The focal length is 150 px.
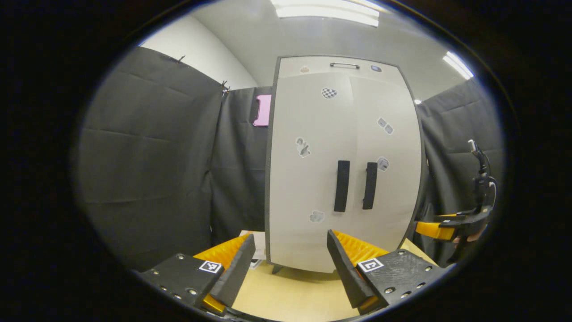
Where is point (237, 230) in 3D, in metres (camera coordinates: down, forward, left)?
(0.621, 0.982, 0.398)

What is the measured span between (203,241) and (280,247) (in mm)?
815

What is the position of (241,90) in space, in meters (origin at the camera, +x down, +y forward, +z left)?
(-0.781, 1.147, 0.431)

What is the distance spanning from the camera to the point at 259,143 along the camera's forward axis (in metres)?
1.08

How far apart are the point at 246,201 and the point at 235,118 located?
2.548 ft

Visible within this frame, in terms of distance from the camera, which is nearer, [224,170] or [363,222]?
[363,222]

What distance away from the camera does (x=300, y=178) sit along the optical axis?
16.59 inches

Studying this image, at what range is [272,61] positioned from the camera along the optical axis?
1.74 metres

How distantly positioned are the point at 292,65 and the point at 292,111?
10.72 inches

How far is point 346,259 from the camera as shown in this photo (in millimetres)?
78

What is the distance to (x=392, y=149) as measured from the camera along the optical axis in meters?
0.33

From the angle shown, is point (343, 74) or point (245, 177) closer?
point (343, 74)

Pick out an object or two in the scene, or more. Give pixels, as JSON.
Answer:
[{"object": "wooden floor", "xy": [290, 297]}]

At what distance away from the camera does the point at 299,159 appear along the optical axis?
0.42 metres

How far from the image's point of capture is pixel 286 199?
432mm

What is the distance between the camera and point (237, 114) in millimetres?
1118

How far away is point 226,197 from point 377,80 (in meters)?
1.23
